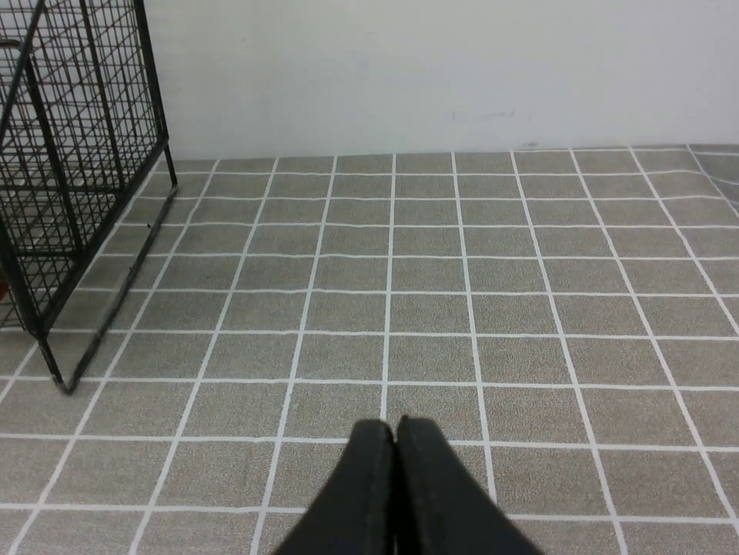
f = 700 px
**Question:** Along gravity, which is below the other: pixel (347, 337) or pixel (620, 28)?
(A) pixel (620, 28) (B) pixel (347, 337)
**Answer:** (B) pixel (347, 337)

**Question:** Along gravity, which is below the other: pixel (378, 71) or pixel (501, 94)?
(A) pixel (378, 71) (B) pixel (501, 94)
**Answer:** (B) pixel (501, 94)

